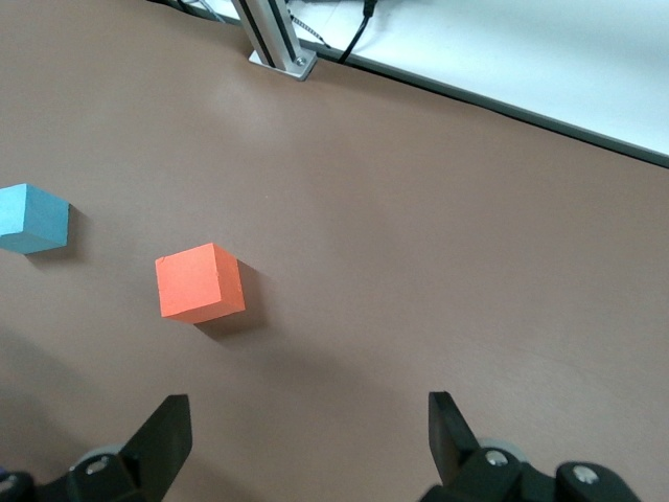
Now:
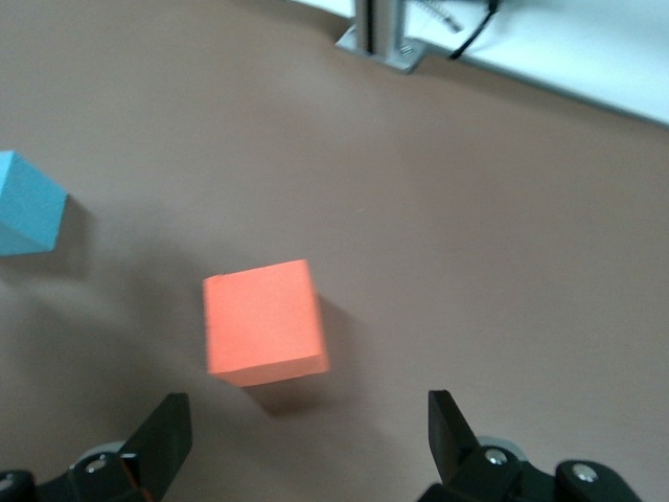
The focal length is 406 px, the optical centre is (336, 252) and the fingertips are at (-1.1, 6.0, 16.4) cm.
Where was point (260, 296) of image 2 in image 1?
[187, 268]
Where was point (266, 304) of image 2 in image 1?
[191, 273]
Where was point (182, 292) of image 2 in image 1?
[151, 266]
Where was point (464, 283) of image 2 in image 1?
[336, 246]
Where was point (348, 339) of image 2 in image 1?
[259, 288]
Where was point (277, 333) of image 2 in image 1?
[199, 290]
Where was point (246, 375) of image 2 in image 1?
[187, 316]
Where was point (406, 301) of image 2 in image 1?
[296, 260]
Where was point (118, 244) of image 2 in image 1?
[107, 236]
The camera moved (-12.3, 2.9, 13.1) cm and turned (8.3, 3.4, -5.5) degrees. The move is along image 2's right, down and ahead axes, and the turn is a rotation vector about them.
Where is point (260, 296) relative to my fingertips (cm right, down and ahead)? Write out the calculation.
Match in image 1: (187, 268)
Lens distortion: small
Corrected for the turn = (187, 268) rotated by (-8.3, -3.4, 5.5) degrees = (153, 312)
Shift in x = 153 - 260 = -107 px
Pixels from centre = 153 - 336 = -183 px
Depth = (focal length * move right - pixels from centre * move ahead) / shift = (406 * (-12.3) - (-183) * 13.1) / (-107) = (-4993.8 - (-2397.3)) / (-107) = -2596.5 / (-107) = 24.3 cm
Right of the camera = (x - centre x) * depth / focal length = (260 - 336) * 24.3 / 406 = -4.5 cm
Down from the camera = (y - centre y) * depth / focal length = (296 - 252) * 24.3 / 406 = 2.6 cm
Offset = (right, down, depth) - fingertips = (-4.5, 2.6, 24.3) - (-1.1, 6.0, 16.4) = (-3.4, -3.4, 7.9) cm
Between the fingers? no
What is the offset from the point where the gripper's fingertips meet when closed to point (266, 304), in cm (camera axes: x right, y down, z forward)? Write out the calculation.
Match in image 1: (191, 273)
Lens distortion: small
Corrected for the turn = (191, 273) rotated by (-8.3, -3.4, 5.5) degrees = (156, 318)
Shift in x = 156 - 266 = -110 px
Pixels from centre = 156 - 336 = -180 px
Depth = (focal length * move right - pixels from centre * move ahead) / shift = (406 * (-12.3) - (-180) * 13.1) / (-110) = (-4993.8 - (-2358)) / (-110) = -2635.8 / (-110) = 24.0 cm
Right of the camera = (x - centre x) * depth / focal length = (266 - 336) * 24.0 / 406 = -4.1 cm
Down from the camera = (y - centre y) * depth / focal length = (304 - 252) * 24.0 / 406 = 3.1 cm
Offset = (right, down, depth) - fingertips = (-4.1, 3.1, 24.0) - (-1.1, 6.0, 16.4) = (-3.0, -2.9, 7.6) cm
Between the fingers? no
